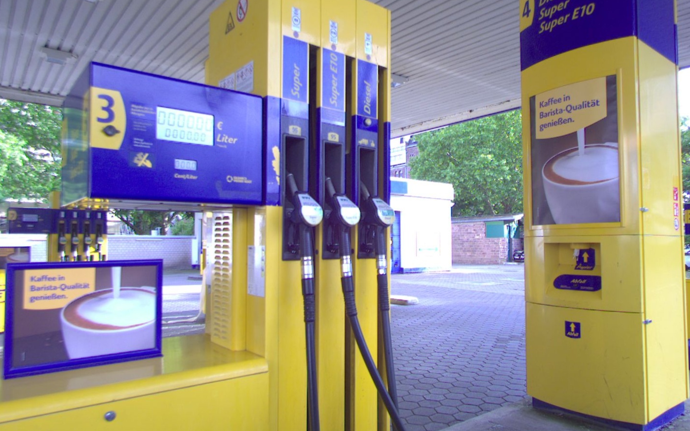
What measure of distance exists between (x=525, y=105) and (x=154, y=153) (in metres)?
3.37

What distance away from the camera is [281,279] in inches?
772

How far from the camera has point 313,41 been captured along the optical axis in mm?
1468

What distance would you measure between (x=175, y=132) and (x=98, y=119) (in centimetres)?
23

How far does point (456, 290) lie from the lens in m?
15.0

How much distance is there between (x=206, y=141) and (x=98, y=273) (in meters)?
7.69

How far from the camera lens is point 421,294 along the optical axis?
44.6 ft

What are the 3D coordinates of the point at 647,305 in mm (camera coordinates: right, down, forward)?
(7534, 2161, 11774)

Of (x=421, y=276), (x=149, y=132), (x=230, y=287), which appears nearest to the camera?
(x=149, y=132)

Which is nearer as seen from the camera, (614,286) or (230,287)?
(230,287)

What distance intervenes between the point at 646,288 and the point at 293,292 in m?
12.2

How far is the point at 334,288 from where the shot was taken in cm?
1053

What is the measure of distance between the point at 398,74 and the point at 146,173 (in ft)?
3.20

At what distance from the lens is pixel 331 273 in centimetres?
1059

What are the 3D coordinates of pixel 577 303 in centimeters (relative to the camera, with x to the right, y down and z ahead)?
(595, 215, 1216)

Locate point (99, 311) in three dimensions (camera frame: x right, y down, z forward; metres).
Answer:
(-3.96, 1.50, 7.87)

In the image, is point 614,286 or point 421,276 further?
point 421,276

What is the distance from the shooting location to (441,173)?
128 feet

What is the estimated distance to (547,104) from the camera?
363 centimetres

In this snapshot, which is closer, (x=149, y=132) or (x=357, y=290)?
(x=149, y=132)

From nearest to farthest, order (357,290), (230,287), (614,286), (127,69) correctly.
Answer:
(127,69) → (230,287) → (357,290) → (614,286)

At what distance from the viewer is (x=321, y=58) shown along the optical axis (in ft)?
5.05

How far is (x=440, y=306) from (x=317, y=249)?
10.2 metres
